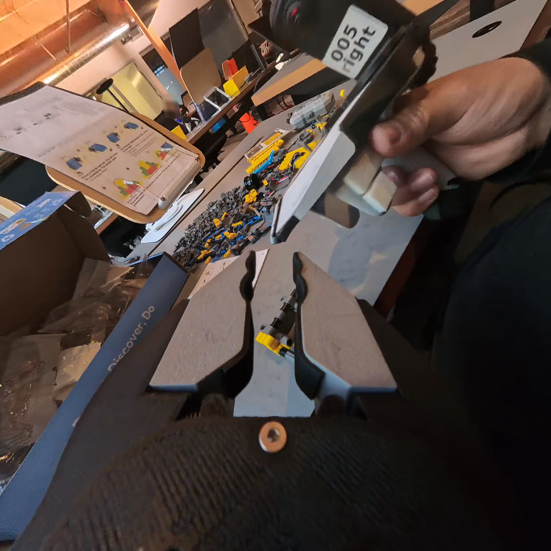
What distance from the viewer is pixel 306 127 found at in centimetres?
56.0

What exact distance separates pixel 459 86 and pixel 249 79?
2.582 meters

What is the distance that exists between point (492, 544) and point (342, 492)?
2.4 centimetres

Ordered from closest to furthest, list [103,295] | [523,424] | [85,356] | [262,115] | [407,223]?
1. [523,424]
2. [407,223]
3. [85,356]
4. [103,295]
5. [262,115]

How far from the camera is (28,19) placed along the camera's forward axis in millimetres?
4083

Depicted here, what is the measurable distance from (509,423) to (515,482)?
22 mm

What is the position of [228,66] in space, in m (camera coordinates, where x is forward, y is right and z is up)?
(4.335, -0.891, 3.921)

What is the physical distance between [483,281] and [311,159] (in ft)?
0.435

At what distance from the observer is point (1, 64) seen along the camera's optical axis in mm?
4301

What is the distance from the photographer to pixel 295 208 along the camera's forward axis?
0.132m

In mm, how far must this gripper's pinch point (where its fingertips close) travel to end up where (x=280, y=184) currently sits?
314

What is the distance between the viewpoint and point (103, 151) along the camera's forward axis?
1.809 ft

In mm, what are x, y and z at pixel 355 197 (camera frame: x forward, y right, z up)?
(144, 50, 48)

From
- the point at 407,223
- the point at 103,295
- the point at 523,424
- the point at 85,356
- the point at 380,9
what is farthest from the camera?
the point at 103,295

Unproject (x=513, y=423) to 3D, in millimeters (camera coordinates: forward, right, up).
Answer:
(103, 106, -66)

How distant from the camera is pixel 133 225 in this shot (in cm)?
176.4

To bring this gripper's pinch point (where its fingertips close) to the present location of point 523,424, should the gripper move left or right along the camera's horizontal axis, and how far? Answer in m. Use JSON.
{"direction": "right", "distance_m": 0.106}

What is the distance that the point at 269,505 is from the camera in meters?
0.041

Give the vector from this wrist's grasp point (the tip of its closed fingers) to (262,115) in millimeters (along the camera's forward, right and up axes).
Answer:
(2170, -134, 1595)

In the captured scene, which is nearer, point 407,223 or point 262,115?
point 407,223

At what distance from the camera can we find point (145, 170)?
1.911 ft

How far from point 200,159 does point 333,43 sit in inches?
24.08

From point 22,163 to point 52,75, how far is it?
6.092 meters

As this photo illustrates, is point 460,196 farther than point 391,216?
No

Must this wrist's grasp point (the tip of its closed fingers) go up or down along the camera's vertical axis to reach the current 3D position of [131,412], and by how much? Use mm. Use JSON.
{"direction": "down", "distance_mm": 49}

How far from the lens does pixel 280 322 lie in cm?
20.1

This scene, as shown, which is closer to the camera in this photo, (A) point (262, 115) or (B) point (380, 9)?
(B) point (380, 9)
